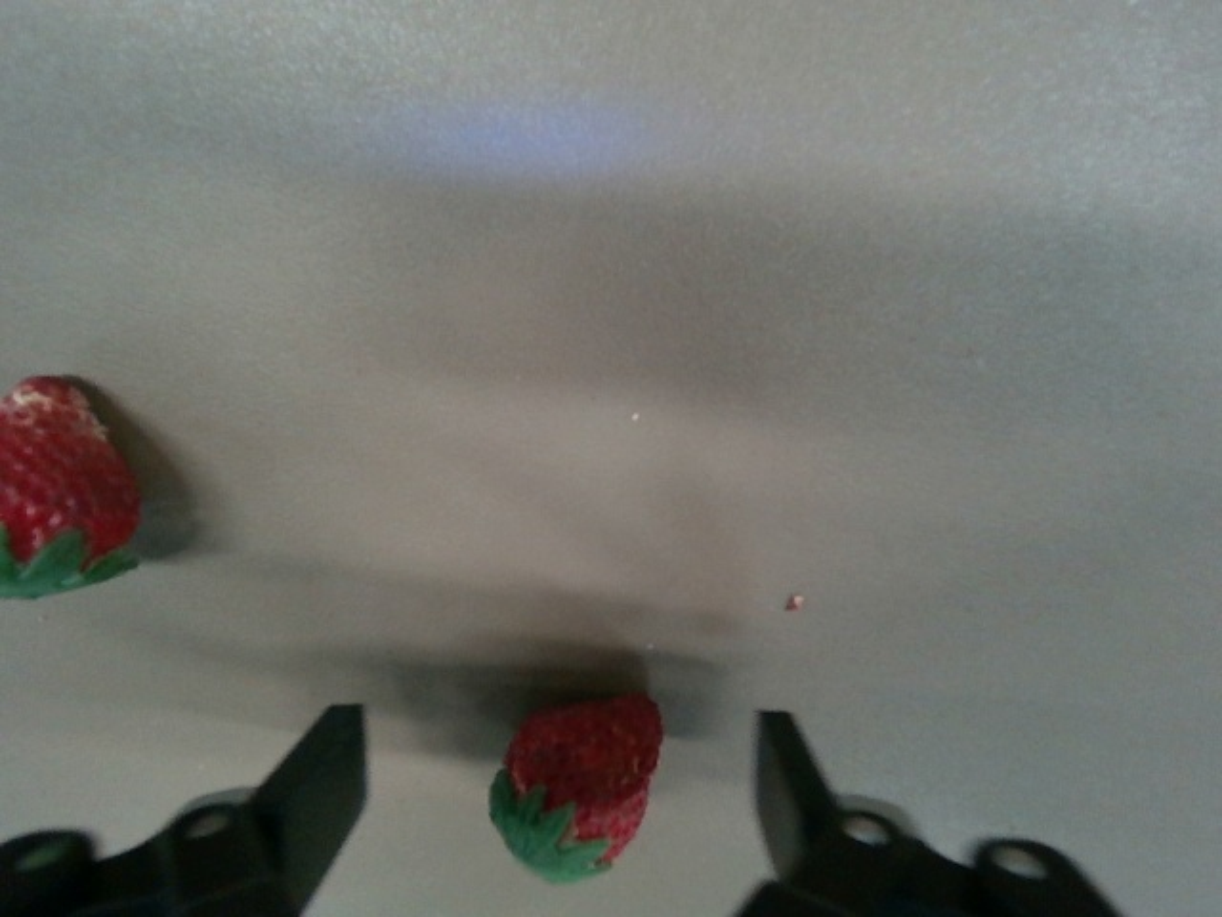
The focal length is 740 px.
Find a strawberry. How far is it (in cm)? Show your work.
Position in the image: (69, 497)
Endpoints: (69, 383), (69, 587)
Apparent size = 587 - 383 = 204 px
True size: about 3.6 cm
Depth = focal length * true size / apparent size = 740 * 3.6 / 204 = 13.1 cm
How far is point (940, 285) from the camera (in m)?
0.124
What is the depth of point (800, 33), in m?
0.109
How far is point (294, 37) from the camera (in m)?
0.110
